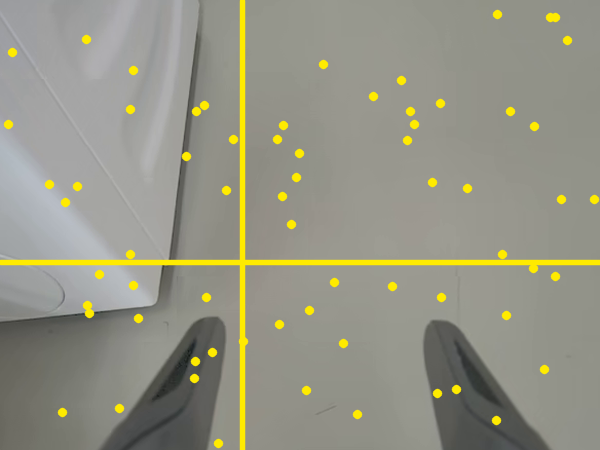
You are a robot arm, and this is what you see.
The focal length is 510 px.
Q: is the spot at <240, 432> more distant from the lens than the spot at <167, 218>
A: No.
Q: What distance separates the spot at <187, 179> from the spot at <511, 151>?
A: Measured in 3D, the distance from the spot at <187, 179> to the spot at <511, 151> is 28.4 cm.
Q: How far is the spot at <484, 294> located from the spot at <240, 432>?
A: A straight line from the spot at <484, 294> to the spot at <240, 432> would be 19.4 cm long.
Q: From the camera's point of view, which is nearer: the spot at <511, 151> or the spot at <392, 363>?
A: In the comparison between the spot at <511, 151> and the spot at <392, 363>, the closer to the camera is the spot at <392, 363>.
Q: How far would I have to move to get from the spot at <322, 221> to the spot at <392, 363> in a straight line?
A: The real-world distance between the spot at <322, 221> and the spot at <392, 363> is approximately 13.1 cm.
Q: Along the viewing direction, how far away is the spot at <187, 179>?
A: The spot at <187, 179> is at a depth of 46.6 cm.
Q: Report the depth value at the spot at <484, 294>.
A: The distance between the camera and the spot at <484, 294> comes out to 35.0 cm.
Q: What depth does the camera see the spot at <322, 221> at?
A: The spot at <322, 221> sits 41.1 cm from the camera.
